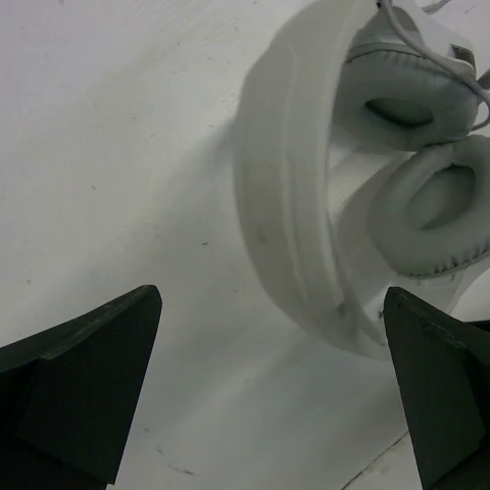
Prompt: Picture a shutter sliding down over the image from the top. Which gets covered first: the ear cup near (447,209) or the white headphones? Answer in JSON.
Response: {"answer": "the white headphones"}

Prompt: Suppose I flip the picture like a mirror. Where does the ear cup land relative to the white headphones: right or left? Answer in JSON.
Response: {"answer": "left"}

Prompt: Judged from the camera's view, is the sentence 'the white headphones is not on the gripper's left' false or true? Answer in JSON.
Response: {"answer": "true"}

Prompt: Seen from the wrist camera, should the robot steer its gripper right or left to retreat from the ear cup? Answer in JSON.
Response: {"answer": "left"}

